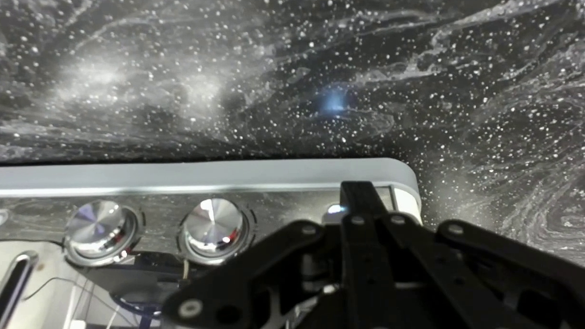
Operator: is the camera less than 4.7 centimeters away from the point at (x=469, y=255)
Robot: no
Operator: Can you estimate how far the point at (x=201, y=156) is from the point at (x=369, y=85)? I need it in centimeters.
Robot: approx. 10.4 centimeters
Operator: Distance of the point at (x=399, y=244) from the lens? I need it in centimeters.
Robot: approx. 11.2 centimeters
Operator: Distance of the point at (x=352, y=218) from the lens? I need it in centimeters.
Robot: approx. 12.8 centimeters
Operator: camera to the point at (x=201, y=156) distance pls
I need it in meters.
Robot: approx. 0.208 meters
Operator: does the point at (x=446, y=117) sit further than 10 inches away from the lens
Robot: no
